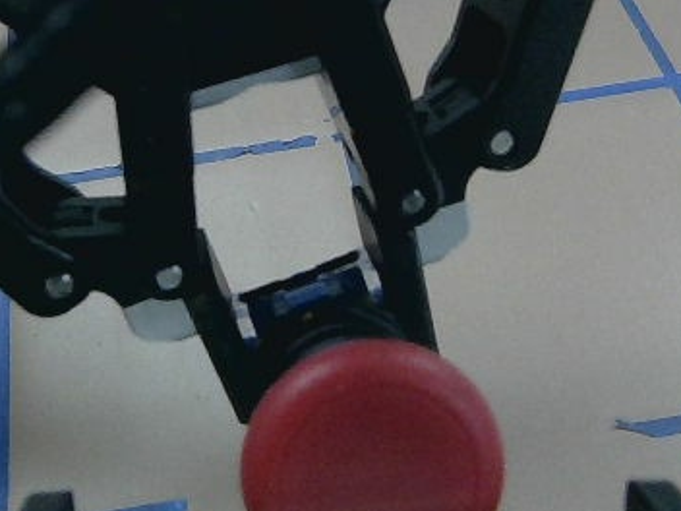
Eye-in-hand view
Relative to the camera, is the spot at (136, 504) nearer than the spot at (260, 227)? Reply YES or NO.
YES
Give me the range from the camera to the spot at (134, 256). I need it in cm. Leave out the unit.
16.5
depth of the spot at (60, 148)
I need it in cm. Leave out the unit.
62.5
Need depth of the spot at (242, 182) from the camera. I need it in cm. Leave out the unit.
60.8
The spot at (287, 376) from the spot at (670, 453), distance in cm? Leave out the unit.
41.7
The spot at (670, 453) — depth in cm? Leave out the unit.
50.6
